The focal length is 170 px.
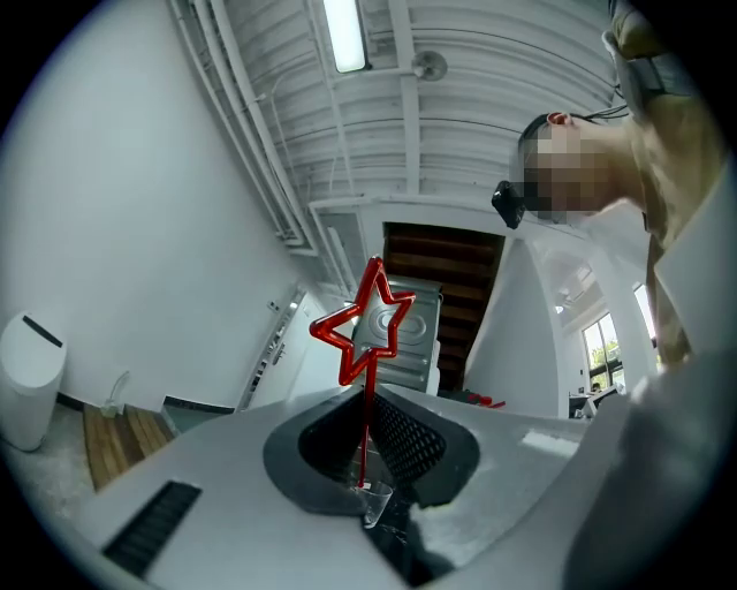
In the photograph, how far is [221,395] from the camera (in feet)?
4.849

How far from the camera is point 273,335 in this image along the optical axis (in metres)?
2.198

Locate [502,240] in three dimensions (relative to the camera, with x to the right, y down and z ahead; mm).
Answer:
(1358, -582, 1466)

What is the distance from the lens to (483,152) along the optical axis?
1.026 metres

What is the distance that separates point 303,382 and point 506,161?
400.6cm

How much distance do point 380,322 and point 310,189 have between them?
1.727 metres

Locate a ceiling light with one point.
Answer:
(342, 32)

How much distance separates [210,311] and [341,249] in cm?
161.4

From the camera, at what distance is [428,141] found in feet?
3.647

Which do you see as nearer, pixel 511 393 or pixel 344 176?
pixel 511 393

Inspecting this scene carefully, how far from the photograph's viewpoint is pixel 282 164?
1529 mm

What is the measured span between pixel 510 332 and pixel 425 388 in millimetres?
1163

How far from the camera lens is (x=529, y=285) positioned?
1.168 meters

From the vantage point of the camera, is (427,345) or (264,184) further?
(264,184)

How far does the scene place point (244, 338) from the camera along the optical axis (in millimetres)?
1792

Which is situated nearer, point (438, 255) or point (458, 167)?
point (458, 167)

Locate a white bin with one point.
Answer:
(23, 380)

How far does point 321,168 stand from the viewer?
1.538 metres

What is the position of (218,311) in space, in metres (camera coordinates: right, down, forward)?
(-1.547, 0.147, 1.453)

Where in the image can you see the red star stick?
(364, 324)
